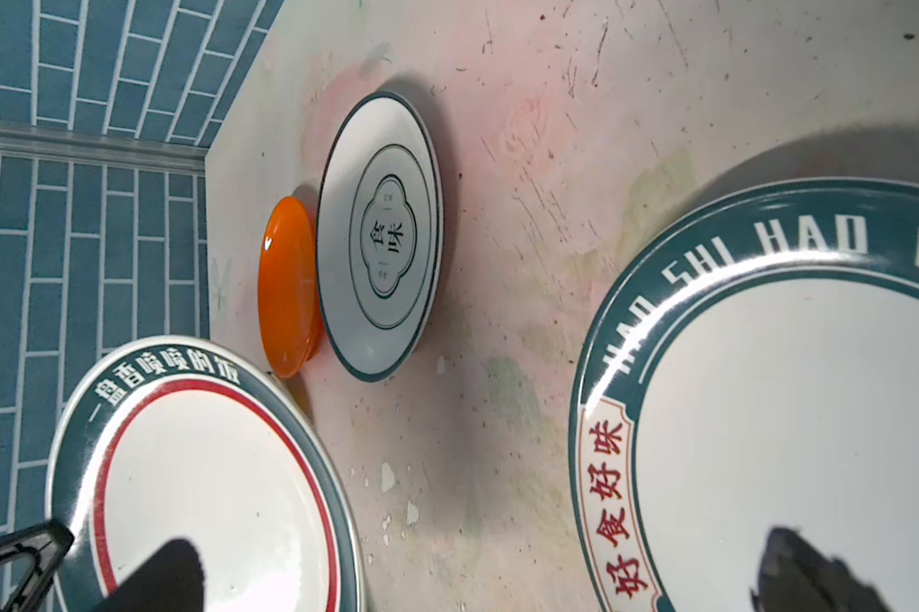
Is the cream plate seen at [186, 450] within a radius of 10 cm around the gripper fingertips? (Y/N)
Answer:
N.
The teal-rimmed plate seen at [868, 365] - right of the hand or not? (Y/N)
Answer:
Y.
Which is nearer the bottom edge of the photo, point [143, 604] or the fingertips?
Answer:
Point [143, 604].
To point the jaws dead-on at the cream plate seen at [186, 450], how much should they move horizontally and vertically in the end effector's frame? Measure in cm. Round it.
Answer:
Left 13 cm, then down 12 cm.
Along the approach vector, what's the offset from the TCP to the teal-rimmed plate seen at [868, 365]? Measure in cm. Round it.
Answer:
7 cm.
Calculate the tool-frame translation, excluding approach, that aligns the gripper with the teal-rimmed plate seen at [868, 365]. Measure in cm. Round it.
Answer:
Right 12 cm, then down 2 cm.
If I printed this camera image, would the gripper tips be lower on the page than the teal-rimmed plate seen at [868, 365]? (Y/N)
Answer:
Y.
